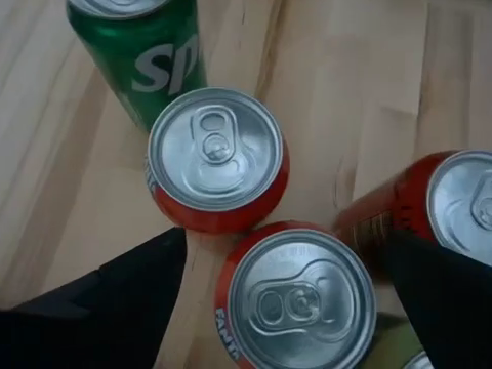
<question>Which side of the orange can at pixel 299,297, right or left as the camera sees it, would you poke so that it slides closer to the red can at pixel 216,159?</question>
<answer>Right</answer>
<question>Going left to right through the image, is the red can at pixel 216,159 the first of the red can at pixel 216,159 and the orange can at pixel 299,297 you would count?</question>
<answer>Yes</answer>
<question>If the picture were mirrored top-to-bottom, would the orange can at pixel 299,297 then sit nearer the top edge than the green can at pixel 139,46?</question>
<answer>Yes</answer>
